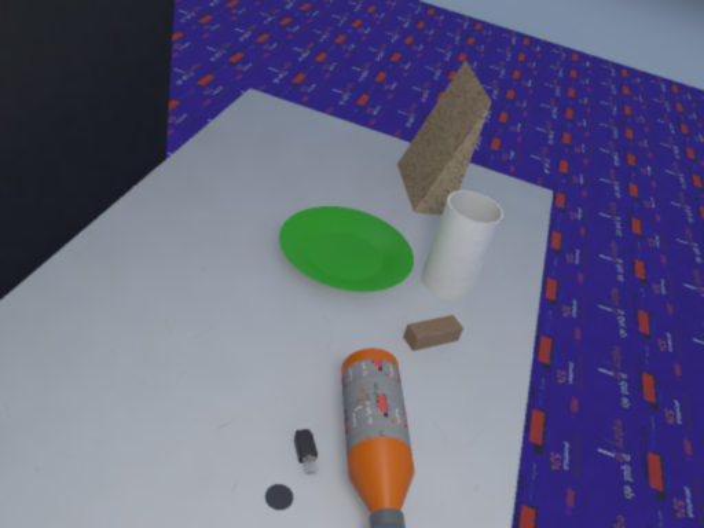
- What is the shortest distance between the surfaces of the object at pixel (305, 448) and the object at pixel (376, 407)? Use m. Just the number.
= 0.027
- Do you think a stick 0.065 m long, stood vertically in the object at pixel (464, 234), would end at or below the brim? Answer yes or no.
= yes
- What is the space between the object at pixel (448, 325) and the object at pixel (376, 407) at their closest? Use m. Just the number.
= 0.069
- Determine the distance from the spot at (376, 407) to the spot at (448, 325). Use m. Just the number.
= 0.201
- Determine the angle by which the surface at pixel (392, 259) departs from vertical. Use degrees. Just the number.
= 67
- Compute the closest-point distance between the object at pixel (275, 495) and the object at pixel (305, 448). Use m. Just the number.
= 0.019
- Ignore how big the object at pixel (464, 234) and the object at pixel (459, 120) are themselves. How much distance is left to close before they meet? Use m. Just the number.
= 0.122
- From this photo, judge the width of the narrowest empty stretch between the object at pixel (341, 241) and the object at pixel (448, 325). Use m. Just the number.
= 0.063
